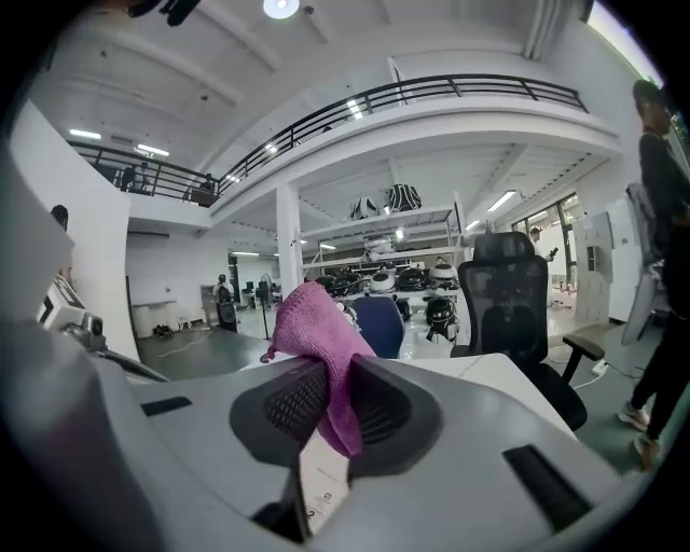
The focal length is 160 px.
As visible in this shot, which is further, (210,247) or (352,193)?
(210,247)

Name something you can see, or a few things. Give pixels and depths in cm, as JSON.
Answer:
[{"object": "cloth", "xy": [315, 337], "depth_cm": 9.5}]

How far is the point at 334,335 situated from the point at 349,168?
227.6 cm

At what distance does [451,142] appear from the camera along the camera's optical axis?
51.31 inches

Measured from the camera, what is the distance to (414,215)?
5.111 ft

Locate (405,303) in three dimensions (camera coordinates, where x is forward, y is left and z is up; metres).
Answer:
(1.931, -0.776, -0.372)

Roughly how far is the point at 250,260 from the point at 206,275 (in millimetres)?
1585

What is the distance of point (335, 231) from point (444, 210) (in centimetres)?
126.6

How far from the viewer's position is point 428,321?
154.8 centimetres

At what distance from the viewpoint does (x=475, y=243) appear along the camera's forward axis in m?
0.74

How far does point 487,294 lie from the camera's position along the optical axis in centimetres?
66.6

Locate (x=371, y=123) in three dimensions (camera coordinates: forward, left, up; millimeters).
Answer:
(1416, -311, 1671)

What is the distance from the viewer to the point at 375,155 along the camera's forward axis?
1641mm

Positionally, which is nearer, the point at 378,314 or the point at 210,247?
the point at 378,314

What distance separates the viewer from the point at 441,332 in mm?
1378

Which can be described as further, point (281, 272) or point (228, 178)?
point (228, 178)

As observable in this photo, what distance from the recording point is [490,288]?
66.5 cm

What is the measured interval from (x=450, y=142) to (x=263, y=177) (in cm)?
257.8
